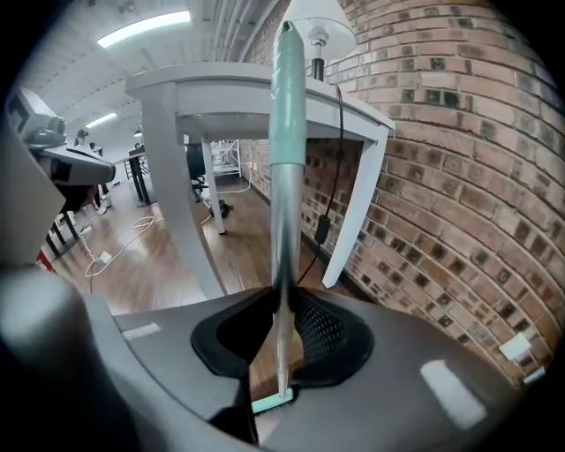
Query: Tell me the distance from the viewpoint to the broom @ x=285, y=159. Give it in millimetres. Number only.
Result: 82
Query: If you stretched a string from the broom @ x=285, y=159 straight to the surface at x=340, y=288, how long would it be? Give it in millimetres. Number only.
Result: 752
Query: How far is the surface at x=250, y=244 from where the picture was taken? Give it in millimetres. Number only.
Result: 940
